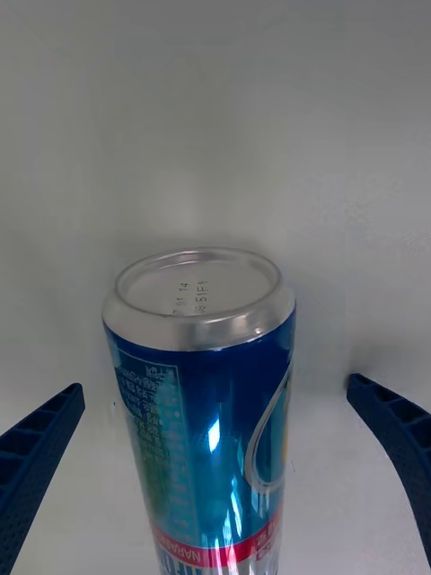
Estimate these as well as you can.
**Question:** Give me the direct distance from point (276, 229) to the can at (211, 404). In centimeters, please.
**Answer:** 5.8

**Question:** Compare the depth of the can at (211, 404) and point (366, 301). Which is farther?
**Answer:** point (366, 301)

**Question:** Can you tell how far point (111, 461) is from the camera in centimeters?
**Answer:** 17.6

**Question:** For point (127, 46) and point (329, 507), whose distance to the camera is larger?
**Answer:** point (329, 507)

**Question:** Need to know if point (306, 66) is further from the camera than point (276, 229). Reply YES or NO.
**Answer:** NO.

